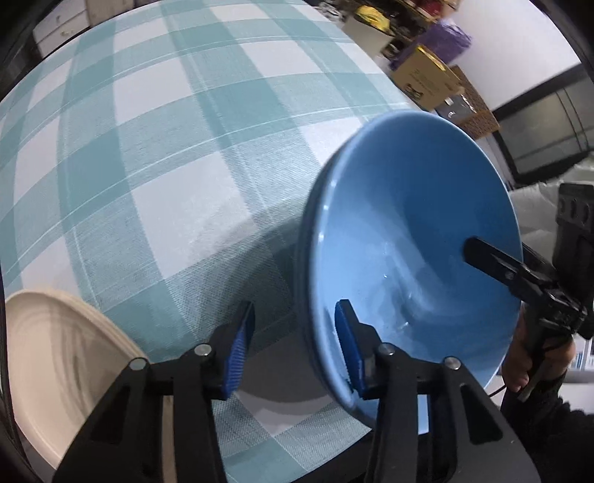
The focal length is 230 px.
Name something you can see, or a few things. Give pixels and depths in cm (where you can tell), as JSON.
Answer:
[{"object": "desk", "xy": [156, 156], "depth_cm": 14.9}, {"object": "cream plate", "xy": [56, 364]}]

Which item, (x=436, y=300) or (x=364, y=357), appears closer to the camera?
(x=364, y=357)

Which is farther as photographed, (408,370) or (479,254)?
(479,254)

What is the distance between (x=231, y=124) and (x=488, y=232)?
231 millimetres

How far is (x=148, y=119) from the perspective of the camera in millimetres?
149

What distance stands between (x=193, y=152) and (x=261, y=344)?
16.0 cm

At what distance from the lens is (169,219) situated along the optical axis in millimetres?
149

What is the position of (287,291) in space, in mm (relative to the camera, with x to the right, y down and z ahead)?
(-6, 33, 170)

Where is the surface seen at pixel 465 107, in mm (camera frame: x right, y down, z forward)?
(1048, -859, 910)

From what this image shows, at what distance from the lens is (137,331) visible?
129 millimetres

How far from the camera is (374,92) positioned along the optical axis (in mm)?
239

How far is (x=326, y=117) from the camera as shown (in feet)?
0.675

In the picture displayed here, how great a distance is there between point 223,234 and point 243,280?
0.036m

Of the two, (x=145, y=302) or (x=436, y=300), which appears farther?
(x=436, y=300)

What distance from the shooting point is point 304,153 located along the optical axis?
19.1 cm

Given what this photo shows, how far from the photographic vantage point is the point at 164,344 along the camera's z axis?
0.442 ft

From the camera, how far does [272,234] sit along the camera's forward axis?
17.2 centimetres
